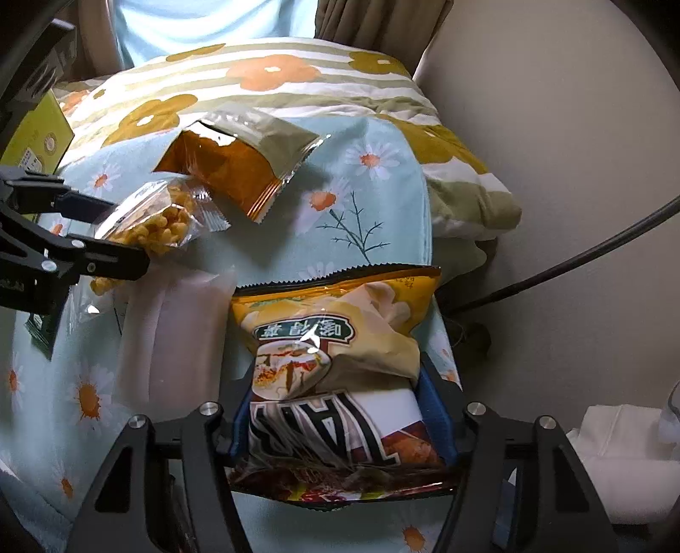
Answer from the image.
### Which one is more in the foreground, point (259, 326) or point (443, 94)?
Point (259, 326)

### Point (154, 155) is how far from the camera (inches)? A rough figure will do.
Approximately 7 in

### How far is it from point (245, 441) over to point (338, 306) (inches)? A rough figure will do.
Approximately 2 in

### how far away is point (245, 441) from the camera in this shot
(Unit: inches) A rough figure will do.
Approximately 3 in

